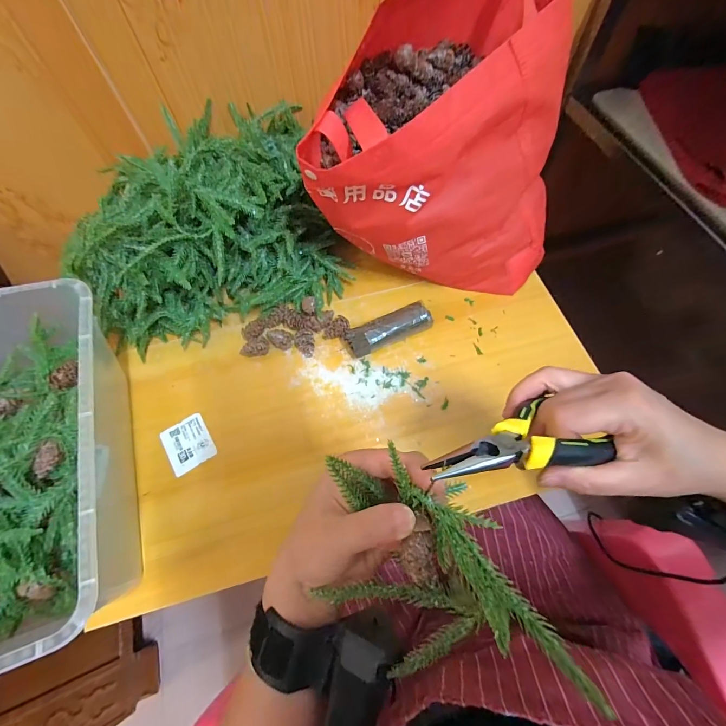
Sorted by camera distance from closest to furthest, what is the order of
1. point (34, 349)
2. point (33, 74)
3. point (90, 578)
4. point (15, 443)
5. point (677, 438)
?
point (677, 438) → point (90, 578) → point (15, 443) → point (34, 349) → point (33, 74)

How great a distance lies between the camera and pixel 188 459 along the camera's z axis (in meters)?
0.390

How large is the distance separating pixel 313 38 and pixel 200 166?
265 millimetres

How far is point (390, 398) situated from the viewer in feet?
1.360

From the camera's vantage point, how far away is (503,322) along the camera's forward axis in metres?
0.461

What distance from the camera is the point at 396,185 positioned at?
333mm

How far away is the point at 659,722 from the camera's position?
0.175 m

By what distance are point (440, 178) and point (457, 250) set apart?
3.94 inches

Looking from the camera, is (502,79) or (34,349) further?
(34,349)

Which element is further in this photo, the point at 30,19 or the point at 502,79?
the point at 30,19

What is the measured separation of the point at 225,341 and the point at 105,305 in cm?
13.4

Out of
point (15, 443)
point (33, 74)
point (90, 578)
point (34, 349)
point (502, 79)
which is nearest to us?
point (90, 578)

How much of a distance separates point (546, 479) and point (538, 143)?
37.6 centimetres

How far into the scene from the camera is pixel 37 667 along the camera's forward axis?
0.489 m

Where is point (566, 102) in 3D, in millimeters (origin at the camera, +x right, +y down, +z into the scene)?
(377, -481, 641)

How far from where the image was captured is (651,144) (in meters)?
0.543

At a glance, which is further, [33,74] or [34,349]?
[33,74]

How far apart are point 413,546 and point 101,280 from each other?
0.424 meters

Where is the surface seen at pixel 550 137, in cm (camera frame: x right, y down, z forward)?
(22.0, -26.5, 40.8)

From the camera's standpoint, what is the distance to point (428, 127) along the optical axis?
0.949 ft

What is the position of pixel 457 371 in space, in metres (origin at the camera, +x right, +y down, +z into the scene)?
(0.117, 0.011, 0.431)

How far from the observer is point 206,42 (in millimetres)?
455

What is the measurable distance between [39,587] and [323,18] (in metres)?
0.708
